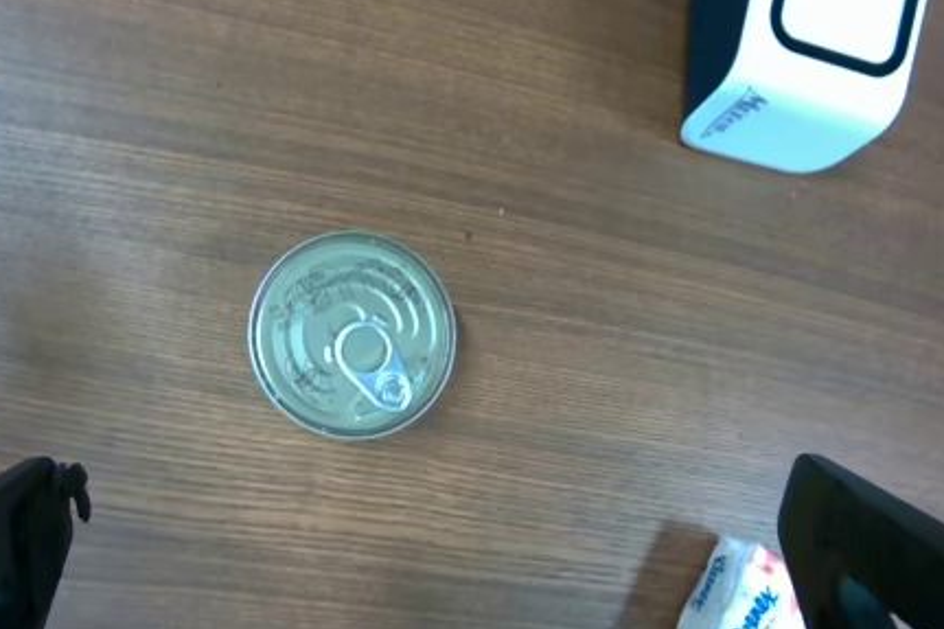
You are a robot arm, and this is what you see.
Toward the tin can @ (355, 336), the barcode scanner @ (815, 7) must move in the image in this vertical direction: down.
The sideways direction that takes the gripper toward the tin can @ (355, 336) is left.
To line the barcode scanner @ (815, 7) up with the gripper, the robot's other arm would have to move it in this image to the left.
